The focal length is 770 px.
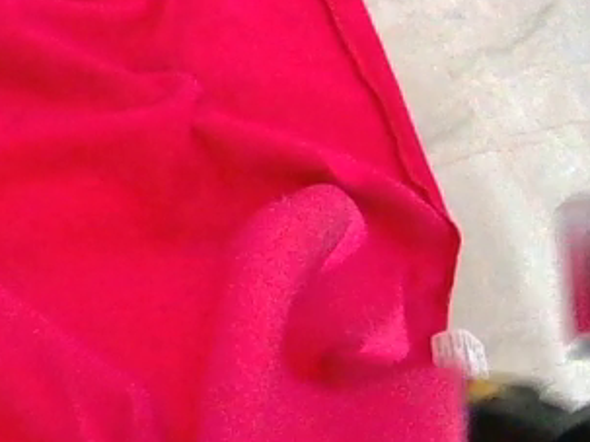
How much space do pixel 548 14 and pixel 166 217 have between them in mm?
274

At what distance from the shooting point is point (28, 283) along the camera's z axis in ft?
0.900

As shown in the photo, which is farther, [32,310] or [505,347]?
[505,347]

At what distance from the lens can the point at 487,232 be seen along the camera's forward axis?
0.417 metres

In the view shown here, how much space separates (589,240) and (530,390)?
0.220 ft

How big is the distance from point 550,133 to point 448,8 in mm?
89

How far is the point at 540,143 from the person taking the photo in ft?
1.468

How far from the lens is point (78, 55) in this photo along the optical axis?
298 millimetres

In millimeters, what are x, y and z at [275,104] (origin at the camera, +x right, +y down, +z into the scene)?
(-10, -51, 348)

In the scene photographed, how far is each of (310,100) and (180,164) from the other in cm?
7.5

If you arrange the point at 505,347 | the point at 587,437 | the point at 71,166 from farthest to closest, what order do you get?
the point at 505,347
the point at 71,166
the point at 587,437

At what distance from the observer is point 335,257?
0.344m

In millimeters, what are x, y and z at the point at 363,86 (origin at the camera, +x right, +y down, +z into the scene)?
(30, -62, 374)

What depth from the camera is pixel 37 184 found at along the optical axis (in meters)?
0.287

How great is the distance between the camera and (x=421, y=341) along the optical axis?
0.367 metres

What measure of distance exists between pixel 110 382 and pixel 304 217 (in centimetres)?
11.8

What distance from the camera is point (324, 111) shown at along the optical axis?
36.0cm

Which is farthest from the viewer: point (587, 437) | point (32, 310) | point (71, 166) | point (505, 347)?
point (505, 347)

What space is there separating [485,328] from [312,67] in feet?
0.518

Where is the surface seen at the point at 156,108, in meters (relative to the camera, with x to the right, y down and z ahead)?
(-0.056, -0.046, 0.310)

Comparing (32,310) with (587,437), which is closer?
(587,437)

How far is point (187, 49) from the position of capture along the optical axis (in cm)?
33.3

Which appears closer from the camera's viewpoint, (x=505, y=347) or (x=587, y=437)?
(x=587, y=437)
